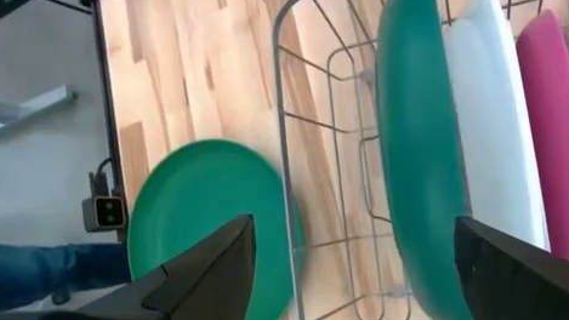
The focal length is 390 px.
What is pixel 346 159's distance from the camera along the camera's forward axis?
44.5 centimetres

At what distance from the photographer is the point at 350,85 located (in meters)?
0.454

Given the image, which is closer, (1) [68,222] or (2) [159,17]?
(2) [159,17]

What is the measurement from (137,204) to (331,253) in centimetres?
27.5

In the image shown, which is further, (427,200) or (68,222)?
(68,222)

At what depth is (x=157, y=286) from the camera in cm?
6.7

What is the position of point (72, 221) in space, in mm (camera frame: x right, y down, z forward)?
(-933, 273, 1808)

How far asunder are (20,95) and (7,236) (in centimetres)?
71.2

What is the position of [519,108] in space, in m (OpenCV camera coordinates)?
(0.102, -0.022, 0.161)

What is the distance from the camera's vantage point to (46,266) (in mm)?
999

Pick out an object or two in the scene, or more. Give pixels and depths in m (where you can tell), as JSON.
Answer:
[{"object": "magenta plate", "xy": [558, 142]}, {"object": "white plate", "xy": [491, 130], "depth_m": 0.167}, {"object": "dark green plate", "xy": [419, 154], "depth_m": 0.163}]

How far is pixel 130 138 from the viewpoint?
60.7 cm

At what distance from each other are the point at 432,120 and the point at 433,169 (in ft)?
0.068

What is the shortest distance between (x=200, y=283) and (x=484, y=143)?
0.149 metres

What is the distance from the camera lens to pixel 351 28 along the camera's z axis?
0.461 metres

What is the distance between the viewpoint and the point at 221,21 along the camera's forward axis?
1.807 feet

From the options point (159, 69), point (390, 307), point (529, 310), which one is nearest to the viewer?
point (529, 310)

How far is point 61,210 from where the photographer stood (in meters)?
1.849
